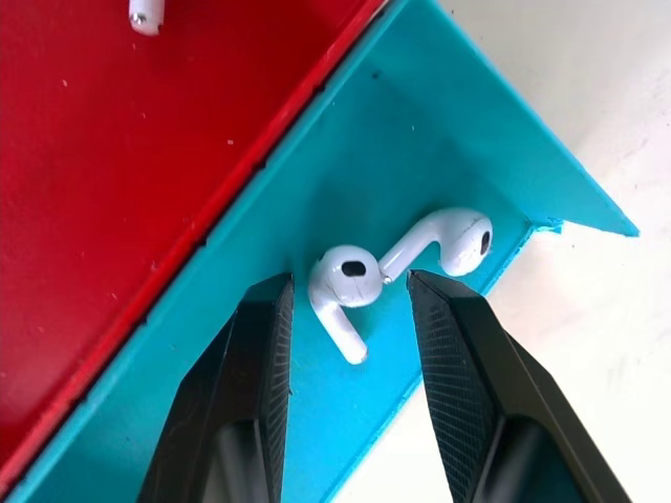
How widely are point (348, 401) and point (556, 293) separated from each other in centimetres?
8.3

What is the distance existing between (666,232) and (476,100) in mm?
111

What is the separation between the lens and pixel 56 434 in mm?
75

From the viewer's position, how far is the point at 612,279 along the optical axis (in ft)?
0.496

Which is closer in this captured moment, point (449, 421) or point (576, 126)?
point (449, 421)

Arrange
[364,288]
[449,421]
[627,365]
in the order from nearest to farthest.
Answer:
[449,421], [364,288], [627,365]

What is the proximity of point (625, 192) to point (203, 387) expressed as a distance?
15.8 cm

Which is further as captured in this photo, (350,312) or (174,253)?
(350,312)

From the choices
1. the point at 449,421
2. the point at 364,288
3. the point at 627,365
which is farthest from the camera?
the point at 627,365

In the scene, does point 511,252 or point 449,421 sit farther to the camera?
point 511,252

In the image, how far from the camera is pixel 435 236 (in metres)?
0.123

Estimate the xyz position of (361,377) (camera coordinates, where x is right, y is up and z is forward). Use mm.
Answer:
(10, -39, 127)

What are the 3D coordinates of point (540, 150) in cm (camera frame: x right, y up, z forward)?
(5.3, 2.5, 10.2)

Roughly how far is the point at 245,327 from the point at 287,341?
15 millimetres

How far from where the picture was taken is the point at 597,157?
5.68 inches

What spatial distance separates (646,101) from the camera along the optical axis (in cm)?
14.5

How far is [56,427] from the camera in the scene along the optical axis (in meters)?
0.075

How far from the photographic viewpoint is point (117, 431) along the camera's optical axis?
109 mm

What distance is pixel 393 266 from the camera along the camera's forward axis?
0.122 m

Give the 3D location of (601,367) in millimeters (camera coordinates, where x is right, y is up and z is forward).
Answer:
(103, -43, 155)

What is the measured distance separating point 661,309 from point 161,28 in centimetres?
19.5

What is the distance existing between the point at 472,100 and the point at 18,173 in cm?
11.4

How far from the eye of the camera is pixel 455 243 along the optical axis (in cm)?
11.7
